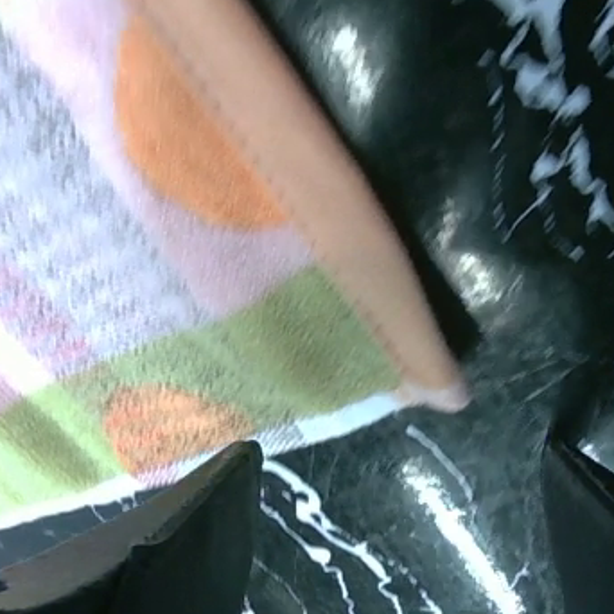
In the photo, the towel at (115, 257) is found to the left of the gripper.
